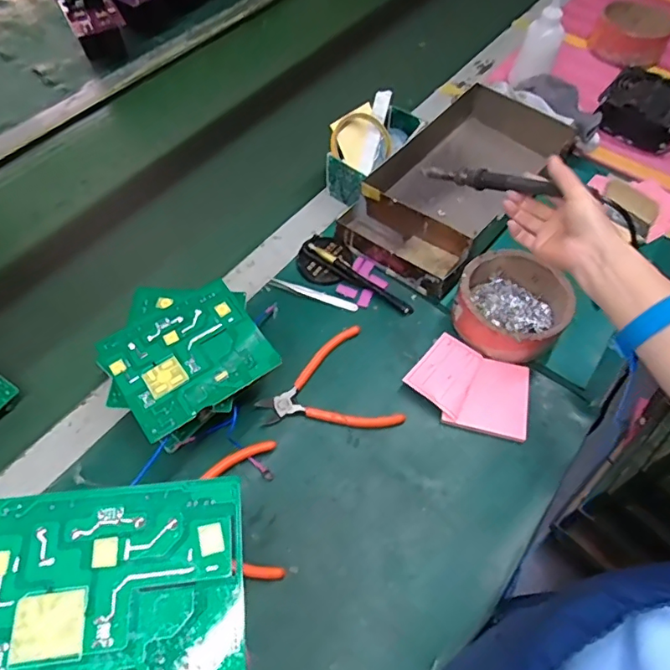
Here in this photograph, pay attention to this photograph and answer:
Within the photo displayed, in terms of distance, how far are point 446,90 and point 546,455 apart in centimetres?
59.8

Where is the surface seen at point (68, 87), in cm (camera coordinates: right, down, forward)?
(-43.1, -39.9, 83.2)

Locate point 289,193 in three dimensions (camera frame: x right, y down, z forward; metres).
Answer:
(-0.067, -0.208, 0.756)

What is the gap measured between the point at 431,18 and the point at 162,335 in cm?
87.6

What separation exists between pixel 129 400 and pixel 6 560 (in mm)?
190

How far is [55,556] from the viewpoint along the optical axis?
269 mm

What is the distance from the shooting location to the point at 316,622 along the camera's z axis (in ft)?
1.433

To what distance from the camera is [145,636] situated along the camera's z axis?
10.02 inches

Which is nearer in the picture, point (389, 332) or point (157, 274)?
point (389, 332)

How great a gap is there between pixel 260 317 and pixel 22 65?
66.3 cm

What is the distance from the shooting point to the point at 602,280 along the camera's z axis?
430mm

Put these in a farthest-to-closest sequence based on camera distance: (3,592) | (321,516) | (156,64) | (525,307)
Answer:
(156,64)
(525,307)
(321,516)
(3,592)

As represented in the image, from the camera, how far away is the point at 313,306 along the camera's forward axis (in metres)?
0.611

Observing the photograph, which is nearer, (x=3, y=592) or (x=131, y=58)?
(x=3, y=592)

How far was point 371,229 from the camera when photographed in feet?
2.180

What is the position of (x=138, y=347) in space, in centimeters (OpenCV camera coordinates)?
(-17.9, 1.2, 47.1)

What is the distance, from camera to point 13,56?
877mm

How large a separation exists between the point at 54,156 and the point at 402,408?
0.617 m

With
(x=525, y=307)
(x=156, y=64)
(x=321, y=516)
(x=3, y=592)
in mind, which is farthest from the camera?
(x=156, y=64)

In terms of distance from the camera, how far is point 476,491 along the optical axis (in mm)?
501

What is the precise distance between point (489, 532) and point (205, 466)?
0.908 ft

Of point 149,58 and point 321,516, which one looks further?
point 149,58

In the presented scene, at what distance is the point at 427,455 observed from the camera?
0.521 metres
